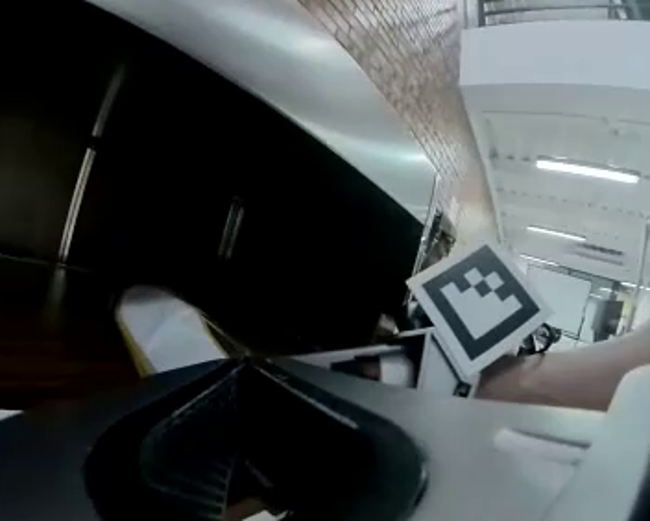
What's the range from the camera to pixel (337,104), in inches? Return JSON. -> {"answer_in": 7.4}
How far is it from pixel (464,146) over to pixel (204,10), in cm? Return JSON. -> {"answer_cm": 299.3}
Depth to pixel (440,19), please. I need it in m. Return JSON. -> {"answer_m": 1.671}
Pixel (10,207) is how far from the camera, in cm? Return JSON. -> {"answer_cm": 25.5}
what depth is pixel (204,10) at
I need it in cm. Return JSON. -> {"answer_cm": 9.2}
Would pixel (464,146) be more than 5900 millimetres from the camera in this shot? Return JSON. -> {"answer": false}
